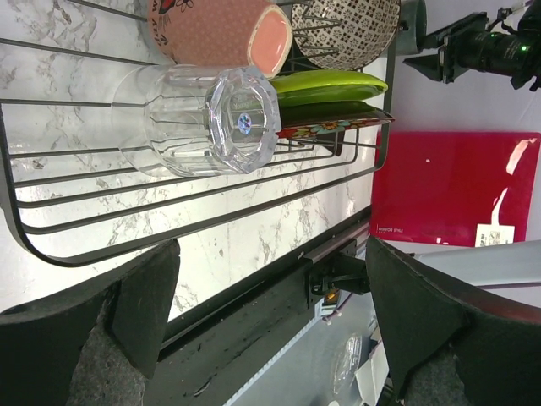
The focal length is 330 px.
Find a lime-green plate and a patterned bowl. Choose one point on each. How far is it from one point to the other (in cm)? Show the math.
Lime-green plate: at (310, 86), depth: about 25.7 cm
Patterned bowl: at (348, 31), depth: about 36.3 cm
Difference in the image plane: about 11.2 cm
Depth difference = 36.3 - 25.7 = 10.6 cm
Total distance = sqrt(difference in the image plane^2 + depth difference^2) = sqrt(11.2^2 + 10.6^2) = 15.4 cm
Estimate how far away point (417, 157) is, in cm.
71.2
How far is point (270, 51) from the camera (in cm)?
22.0
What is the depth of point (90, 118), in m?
0.235
